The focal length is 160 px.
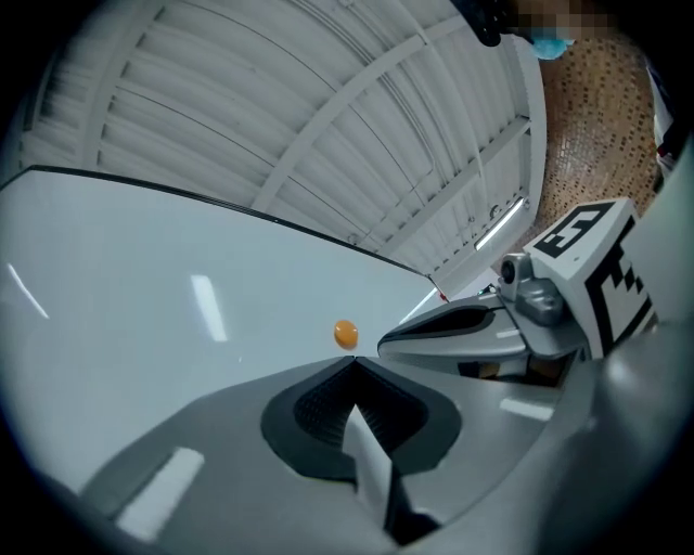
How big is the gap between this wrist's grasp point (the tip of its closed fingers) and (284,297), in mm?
106

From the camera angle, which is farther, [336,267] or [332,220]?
[332,220]

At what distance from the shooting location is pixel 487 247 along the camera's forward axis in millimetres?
2715

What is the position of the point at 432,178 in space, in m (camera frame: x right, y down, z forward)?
(0.920, -1.096, 1.578)

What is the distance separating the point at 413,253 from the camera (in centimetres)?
242.8

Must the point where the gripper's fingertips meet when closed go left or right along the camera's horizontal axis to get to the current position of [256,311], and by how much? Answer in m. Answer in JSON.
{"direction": "left", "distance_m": 0.096}

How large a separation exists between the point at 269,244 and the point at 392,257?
200.5 centimetres

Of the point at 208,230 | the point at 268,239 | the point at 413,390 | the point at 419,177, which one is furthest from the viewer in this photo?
the point at 419,177

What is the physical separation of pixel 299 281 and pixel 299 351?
9.4 centimetres

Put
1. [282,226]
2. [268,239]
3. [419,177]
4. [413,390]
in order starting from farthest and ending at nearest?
1. [419,177]
2. [282,226]
3. [268,239]
4. [413,390]

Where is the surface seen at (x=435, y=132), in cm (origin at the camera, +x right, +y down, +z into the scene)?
(83.3, -140.2, 119.4)

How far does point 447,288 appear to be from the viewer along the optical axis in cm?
315.8

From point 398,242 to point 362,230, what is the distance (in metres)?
0.504

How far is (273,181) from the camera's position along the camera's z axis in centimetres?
103.2

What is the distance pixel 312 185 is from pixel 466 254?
2.960 metres

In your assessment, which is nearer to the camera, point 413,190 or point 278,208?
point 278,208

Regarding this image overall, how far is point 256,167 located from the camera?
1.031 metres

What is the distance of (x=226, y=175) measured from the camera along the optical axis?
0.973 m

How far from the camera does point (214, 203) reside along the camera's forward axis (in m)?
0.212

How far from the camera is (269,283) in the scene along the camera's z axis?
0.173 m

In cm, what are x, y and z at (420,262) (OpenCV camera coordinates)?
(120.0, -21.5, 268.9)

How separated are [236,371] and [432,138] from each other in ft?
6.643

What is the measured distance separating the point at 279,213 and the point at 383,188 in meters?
1.039

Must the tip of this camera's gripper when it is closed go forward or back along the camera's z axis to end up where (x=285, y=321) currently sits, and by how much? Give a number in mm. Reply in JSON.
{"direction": "forward", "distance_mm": 41}

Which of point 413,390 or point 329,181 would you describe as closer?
point 413,390

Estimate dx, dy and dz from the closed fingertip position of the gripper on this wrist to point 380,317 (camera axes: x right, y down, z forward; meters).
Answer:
(0.038, 0.011, 0.135)

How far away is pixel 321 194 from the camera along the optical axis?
138.6 cm
